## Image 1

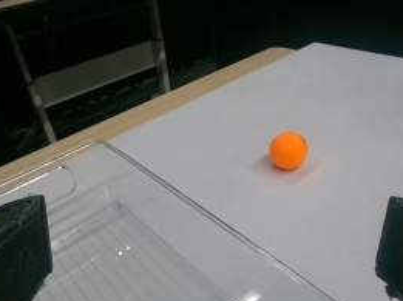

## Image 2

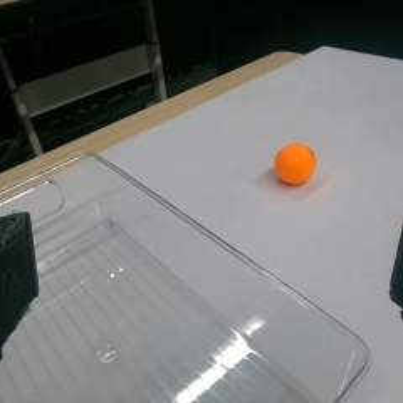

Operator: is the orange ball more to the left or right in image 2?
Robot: right
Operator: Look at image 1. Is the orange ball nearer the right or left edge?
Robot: right
